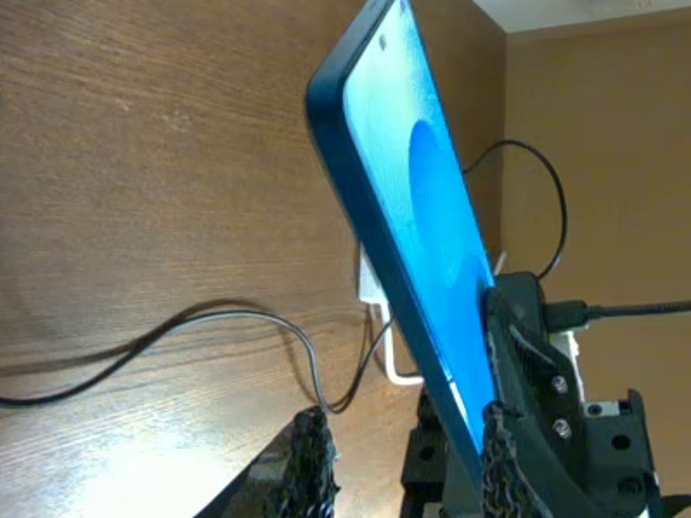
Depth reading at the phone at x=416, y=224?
Roughly 0.129 meters.
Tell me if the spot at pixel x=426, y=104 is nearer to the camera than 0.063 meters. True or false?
False.
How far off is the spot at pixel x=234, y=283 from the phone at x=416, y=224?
Roughly 0.323 meters.
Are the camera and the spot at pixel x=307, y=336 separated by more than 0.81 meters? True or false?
False.
